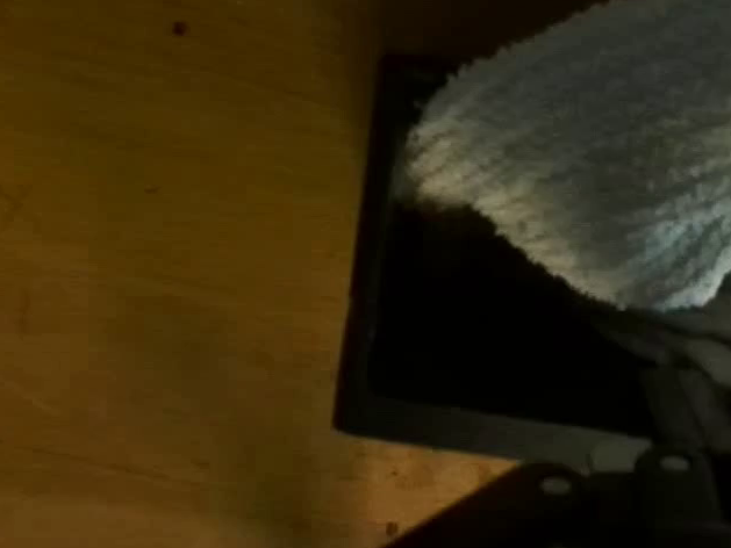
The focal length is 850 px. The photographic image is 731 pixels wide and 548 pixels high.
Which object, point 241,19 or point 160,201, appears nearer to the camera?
point 241,19

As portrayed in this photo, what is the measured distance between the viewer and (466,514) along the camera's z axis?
11.1 centimetres

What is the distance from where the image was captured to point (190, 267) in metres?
0.319

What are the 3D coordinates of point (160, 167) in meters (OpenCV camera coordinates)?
(-0.068, -0.036, 0.310)

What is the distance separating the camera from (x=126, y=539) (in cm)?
35.4

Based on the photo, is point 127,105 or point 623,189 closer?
point 623,189

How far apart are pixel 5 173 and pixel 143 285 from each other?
0.057m

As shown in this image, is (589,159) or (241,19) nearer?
(589,159)

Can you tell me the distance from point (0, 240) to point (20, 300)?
22 mm

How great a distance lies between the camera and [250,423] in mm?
334

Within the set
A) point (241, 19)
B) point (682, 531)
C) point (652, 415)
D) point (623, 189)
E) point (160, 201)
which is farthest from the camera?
point (160, 201)

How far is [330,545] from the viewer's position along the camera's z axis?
0.345 m

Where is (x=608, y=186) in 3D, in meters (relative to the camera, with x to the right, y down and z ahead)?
(0.048, -0.018, 0.164)

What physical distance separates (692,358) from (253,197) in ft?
0.582

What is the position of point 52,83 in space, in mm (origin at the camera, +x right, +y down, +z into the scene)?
(-100, -62, 306)

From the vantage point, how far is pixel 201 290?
32.1 cm

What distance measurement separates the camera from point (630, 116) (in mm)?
162

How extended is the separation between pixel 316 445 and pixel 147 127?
0.130 m

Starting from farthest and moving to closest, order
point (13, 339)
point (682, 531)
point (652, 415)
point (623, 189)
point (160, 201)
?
point (13, 339)
point (160, 201)
point (623, 189)
point (652, 415)
point (682, 531)

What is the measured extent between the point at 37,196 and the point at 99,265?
0.030 meters

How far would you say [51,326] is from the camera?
33.1 centimetres

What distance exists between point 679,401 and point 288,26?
0.197 metres

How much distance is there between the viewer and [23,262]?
0.325 metres
